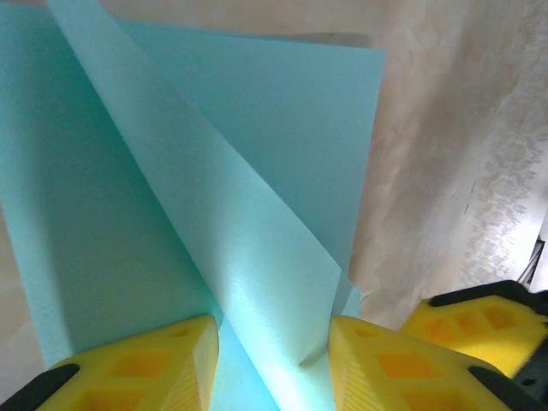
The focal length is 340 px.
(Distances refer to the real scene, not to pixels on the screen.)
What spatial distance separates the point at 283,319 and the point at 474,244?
227 mm

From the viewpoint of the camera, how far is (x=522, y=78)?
0.692 feet

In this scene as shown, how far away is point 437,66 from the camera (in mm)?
133

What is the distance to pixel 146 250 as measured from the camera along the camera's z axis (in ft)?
0.235

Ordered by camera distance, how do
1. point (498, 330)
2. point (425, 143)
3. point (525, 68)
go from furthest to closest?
point (525, 68) → point (425, 143) → point (498, 330)

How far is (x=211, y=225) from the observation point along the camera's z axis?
0.074 metres

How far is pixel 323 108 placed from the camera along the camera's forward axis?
9.4 cm

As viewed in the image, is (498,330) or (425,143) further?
(425,143)

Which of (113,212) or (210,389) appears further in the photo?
(210,389)

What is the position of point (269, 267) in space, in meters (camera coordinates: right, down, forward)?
(0.000, 0.014, 0.083)

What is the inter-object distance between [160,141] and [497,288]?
14.7cm

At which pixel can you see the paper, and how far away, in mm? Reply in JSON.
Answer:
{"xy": [282, 145], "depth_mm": 88}

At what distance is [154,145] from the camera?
6.3 cm

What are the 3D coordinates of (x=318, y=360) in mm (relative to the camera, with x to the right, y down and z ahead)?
(14, 44, 98)

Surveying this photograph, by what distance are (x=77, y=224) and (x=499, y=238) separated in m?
0.352

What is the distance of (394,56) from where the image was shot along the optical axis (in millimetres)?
112

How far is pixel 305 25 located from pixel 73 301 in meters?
0.081

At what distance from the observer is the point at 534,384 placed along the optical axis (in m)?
0.139
